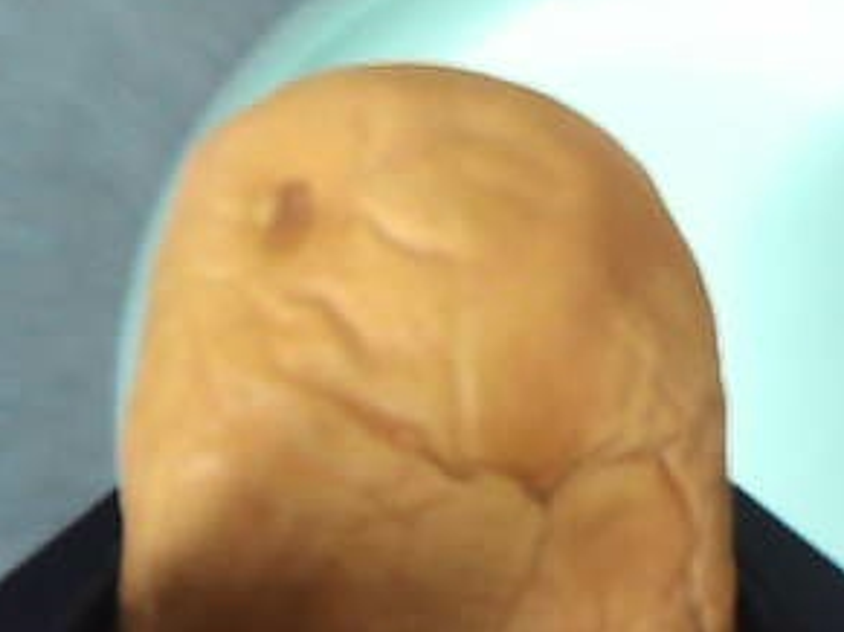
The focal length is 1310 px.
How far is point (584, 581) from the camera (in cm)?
9.0
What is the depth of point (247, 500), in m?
0.091
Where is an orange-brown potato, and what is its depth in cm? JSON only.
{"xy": [427, 572], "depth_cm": 8.9}
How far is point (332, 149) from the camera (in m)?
0.104
